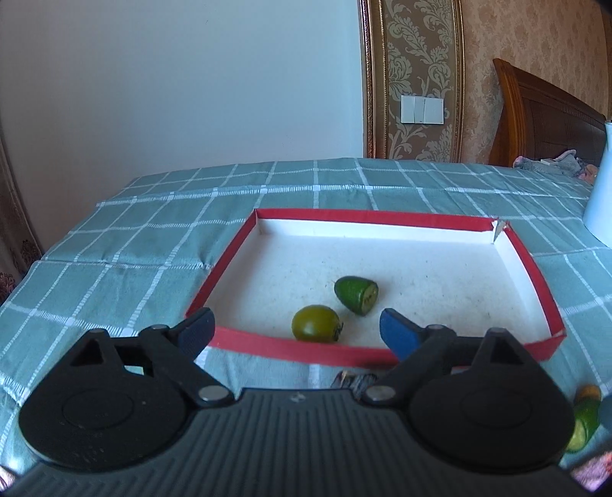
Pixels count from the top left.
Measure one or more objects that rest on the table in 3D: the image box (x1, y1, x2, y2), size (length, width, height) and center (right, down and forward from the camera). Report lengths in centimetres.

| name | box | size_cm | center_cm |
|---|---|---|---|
| green vegetable | [334, 276, 379, 316] | [3.6, 2.0, 3.1] | [4.0, 4.3, 23.7] |

